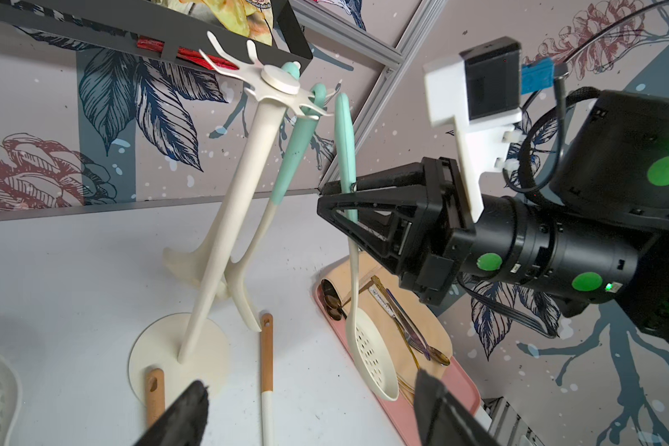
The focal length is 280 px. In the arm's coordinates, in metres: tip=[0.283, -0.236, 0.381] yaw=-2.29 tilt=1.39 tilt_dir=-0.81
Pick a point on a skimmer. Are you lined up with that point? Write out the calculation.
Skimmer: at (342, 135)
Going straight down, the gripper lands: below the image
Gap right in the image ≈ 0.010 m
Gap up in the image ≈ 0.155 m
Image right, in the arm's axes = (cos(yaw), sin(yaw)) = (cos(-2.29), sin(-2.29)) = (-0.659, -0.752)
Image up, in the arm's axes = (-sin(yaw), cos(yaw)) = (0.752, -0.659)
Move = gap right · image right + gap up · image up = 0.010 · (-0.659, -0.752) + 0.155 · (0.752, -0.659) = (0.110, -0.110) m
Target = tip + move = (0.283, -0.236) + (0.110, -0.110) = (0.393, -0.346) m
Length of the move = √(0.110² + (-0.110)²) = 0.156 m
Lined up (within 0.02 m)? 0.156 ≥ 0.02, so no
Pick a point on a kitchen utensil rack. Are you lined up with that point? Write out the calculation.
Kitchen utensil rack: at (225, 228)
Going straight down, the gripper lands: below the image
Gap right in the image ≈ -0.045 m
Gap up in the image ≈ 0.162 m
Image right, in the arm's axes = (cos(yaw), sin(yaw)) = (cos(-2.29), sin(-2.29)) = (-0.659, -0.752)
Image up, in the arm's axes = (-sin(yaw), cos(yaw)) = (0.752, -0.659)
Move = gap right · image right + gap up · image up = -0.045 · (-0.659, -0.752) + 0.162 · (0.752, -0.659) = (0.151, -0.073) m
Target = tip + move = (0.283, -0.236) + (0.151, -0.073) = (0.434, -0.309) m
Length of the move = √(0.151² + (-0.073)²) = 0.168 m
Lined up (within 0.02 m)? 0.168 ≥ 0.02, so no
